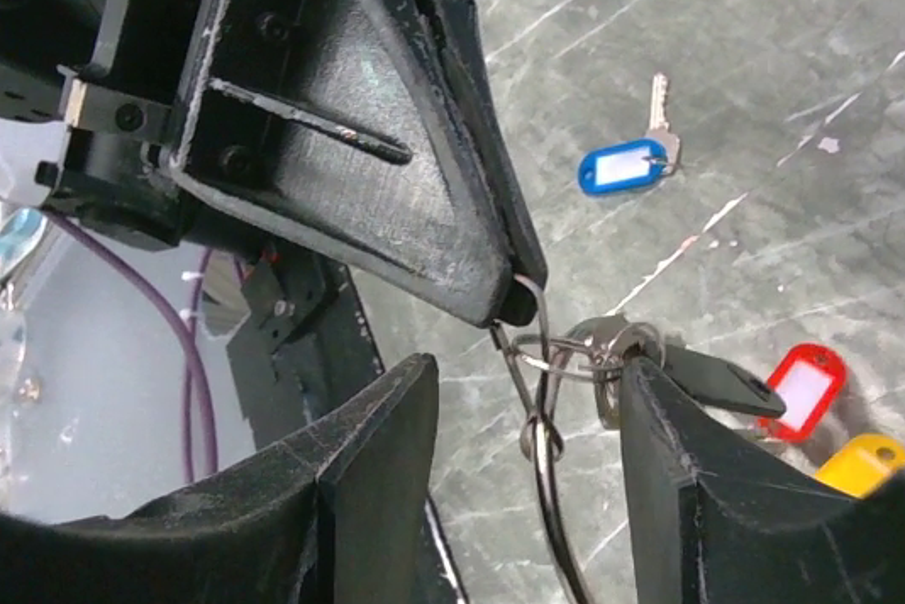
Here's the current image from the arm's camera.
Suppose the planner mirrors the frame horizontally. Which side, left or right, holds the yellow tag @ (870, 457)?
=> left
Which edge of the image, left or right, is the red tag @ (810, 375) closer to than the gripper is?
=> right
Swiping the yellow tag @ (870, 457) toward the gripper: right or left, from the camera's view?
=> left
